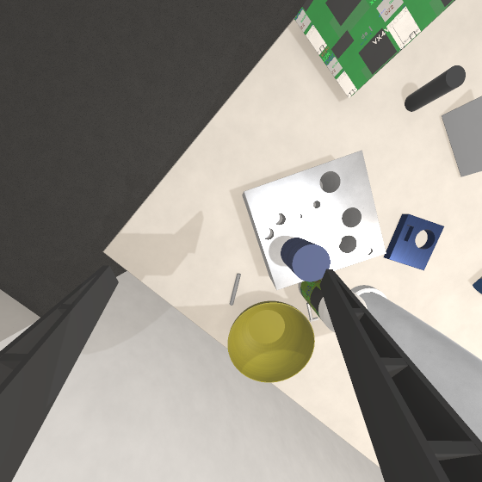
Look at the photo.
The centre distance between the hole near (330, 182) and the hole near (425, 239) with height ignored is 9.8 in.
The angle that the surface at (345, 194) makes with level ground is 0°.
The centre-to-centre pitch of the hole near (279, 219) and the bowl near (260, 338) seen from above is 9.2 in.
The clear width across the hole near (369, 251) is 0.5 in.
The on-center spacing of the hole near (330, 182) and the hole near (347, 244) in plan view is 4.2 in.
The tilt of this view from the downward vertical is 9°.
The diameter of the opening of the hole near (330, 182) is 1.3 in.
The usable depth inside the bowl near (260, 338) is 2.2 in.
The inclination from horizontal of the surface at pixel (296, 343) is 48°.
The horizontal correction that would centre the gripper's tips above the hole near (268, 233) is 2.5 in.
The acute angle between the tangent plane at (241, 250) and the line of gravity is 90°.
